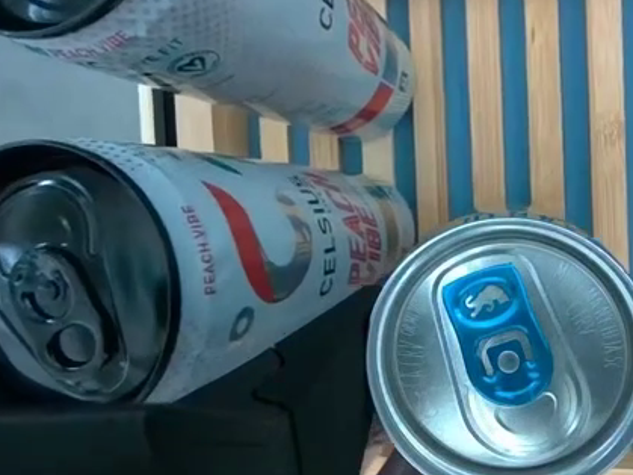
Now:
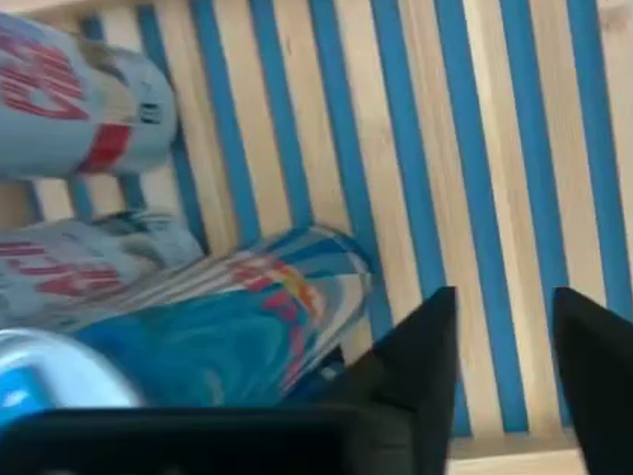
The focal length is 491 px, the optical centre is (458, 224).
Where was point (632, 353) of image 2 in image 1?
on the gripper
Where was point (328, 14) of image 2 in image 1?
[575, 9]
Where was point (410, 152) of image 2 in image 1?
out of view
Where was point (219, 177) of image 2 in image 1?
[442, 152]
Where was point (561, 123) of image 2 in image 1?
out of view
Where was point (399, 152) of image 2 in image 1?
[627, 147]
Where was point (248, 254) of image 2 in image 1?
hidden
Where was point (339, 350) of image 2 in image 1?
hidden
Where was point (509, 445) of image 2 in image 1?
out of view
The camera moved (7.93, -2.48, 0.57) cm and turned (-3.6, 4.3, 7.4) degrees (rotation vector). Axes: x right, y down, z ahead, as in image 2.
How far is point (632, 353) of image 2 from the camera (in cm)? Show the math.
Match in image 1: it moves with the camera, so can't triangulate
Depth ≈ 7.2 cm
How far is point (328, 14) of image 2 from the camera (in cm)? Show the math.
Match in image 1: (575, 9)
Lens distortion: small
With the camera's turn undone = (575, 9) rotated by (3.6, -4.3, -7.4) degrees = (509, -37)
Disparity in x = 509 - 328 = 181 px
Pixels from centre = 509 - 458 = 51 px
Depth = (focal length * move right - pixels from centre * move ahead) / disparity = (491 * 7.93 - 51 * 0.57) / 181 = (3893.63 - 29.07) / 181 = 3864.56 / 181 = 21.4 cm
